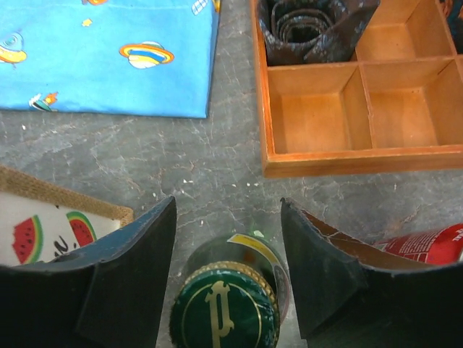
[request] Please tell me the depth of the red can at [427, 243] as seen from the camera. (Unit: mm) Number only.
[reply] 155
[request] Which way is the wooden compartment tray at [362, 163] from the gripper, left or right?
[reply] right
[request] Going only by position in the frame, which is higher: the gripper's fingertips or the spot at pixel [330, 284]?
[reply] The gripper's fingertips
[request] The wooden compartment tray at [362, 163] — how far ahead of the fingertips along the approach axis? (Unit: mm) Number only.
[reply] 74
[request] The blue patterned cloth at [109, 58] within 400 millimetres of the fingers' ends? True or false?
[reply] True
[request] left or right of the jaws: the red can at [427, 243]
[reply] right
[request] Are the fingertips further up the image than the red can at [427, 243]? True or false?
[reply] True
